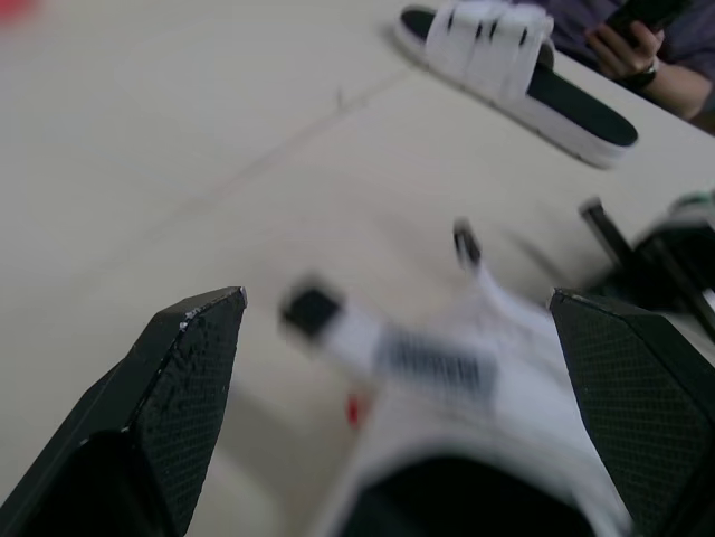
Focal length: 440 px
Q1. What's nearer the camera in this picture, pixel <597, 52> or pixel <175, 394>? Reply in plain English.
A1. pixel <175, 394>

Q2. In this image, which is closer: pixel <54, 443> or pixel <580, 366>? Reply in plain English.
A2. Pixel <54, 443> is nearer.

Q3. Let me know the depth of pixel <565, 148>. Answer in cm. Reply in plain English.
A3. Around 41.0 cm.

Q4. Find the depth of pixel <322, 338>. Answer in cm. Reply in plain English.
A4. 13.8 cm or so.

